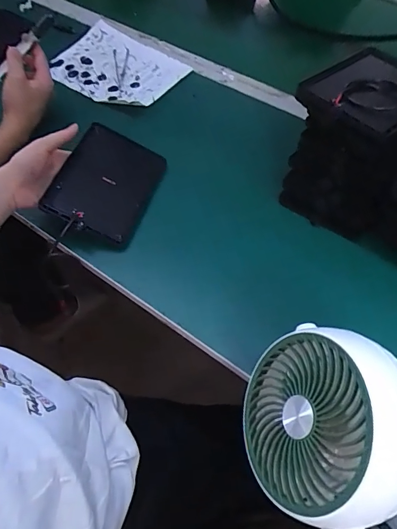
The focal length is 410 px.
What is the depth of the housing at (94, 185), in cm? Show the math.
Edge pixels: (128, 138), (80, 227)
Actual size: about 14.1 cm
Size in the image = sqrt((128 - 80)^2 + (227 - 138)^2) = 101 px
Distance from the camera = focal length * actual size / size in the image = 410 * 14.1 / 101 = 57.2 cm
